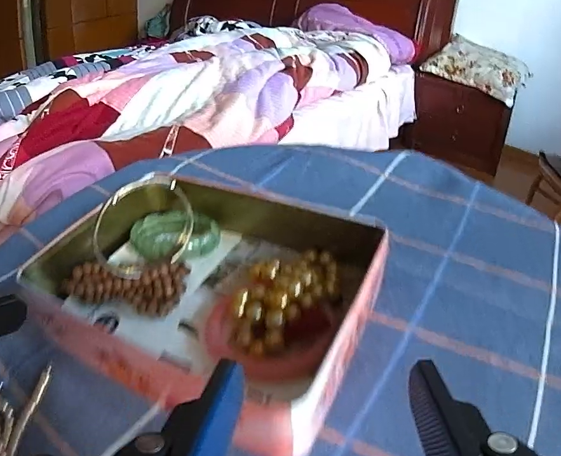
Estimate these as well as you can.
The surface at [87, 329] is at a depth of 17 cm.
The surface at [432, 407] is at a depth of 8 cm.
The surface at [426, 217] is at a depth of 33 cm.
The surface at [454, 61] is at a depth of 170 cm.
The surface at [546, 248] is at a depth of 28 cm.
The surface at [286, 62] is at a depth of 101 cm.
